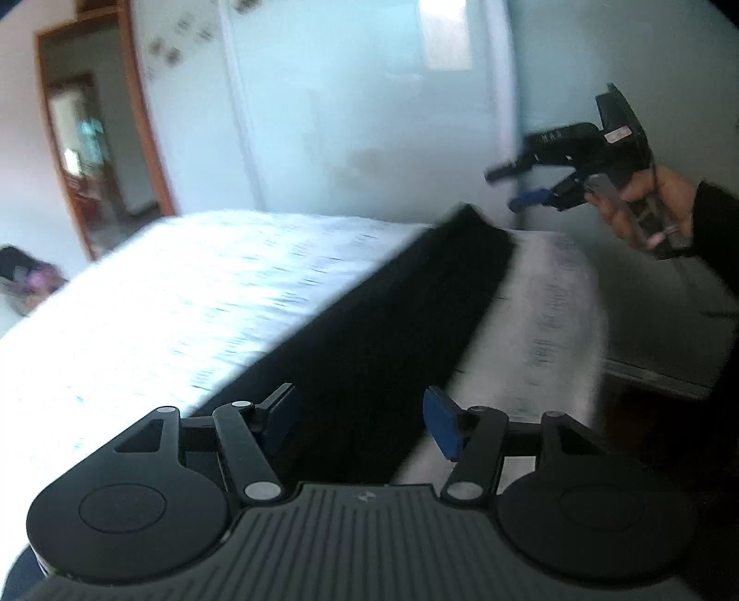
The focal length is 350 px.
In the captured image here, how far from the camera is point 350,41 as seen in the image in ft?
1.809

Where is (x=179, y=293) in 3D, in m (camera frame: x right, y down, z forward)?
(-0.246, -0.022, 0.406)

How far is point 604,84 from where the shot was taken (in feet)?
1.179

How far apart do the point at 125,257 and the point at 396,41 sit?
696 mm

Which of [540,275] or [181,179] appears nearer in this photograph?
[540,275]

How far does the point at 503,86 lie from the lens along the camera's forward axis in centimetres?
45.6

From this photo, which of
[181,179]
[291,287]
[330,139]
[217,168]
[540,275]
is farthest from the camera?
[181,179]

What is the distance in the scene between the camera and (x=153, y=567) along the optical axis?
37 mm

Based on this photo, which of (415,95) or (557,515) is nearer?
(557,515)

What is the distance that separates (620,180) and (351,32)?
616mm

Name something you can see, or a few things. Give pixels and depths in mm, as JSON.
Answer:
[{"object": "wooden-framed doorway", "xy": [93, 153], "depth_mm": 2579}, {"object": "white patterned sheet", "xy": [185, 301], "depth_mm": 386}]

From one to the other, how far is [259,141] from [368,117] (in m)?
0.388

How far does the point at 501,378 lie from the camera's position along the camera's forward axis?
218 mm

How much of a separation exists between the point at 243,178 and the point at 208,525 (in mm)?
1134

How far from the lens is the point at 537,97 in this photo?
446mm

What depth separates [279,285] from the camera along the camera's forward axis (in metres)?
0.377

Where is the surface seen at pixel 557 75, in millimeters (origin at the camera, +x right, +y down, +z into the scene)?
(321, -390, 401)

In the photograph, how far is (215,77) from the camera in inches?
32.37
